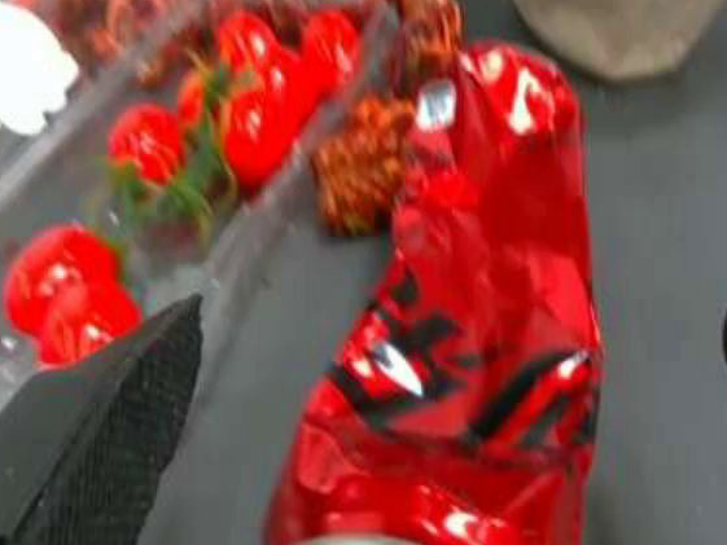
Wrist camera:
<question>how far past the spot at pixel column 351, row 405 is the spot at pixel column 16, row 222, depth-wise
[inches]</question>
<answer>roughly 4.2 inches</answer>
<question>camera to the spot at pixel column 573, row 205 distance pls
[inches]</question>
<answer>roughly 6.2 inches</answer>
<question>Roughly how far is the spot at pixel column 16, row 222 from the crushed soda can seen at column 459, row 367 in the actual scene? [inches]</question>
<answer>roughly 6.8 inches</answer>
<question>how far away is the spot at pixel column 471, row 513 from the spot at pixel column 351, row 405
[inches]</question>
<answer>roughly 1.1 inches</answer>
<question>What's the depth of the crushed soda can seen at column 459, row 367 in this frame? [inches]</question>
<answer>roughly 4.9 inches</answer>
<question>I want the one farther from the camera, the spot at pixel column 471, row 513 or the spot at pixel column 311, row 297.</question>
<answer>the spot at pixel column 311, row 297</answer>
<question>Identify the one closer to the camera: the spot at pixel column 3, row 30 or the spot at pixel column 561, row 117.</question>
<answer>the spot at pixel column 561, row 117</answer>
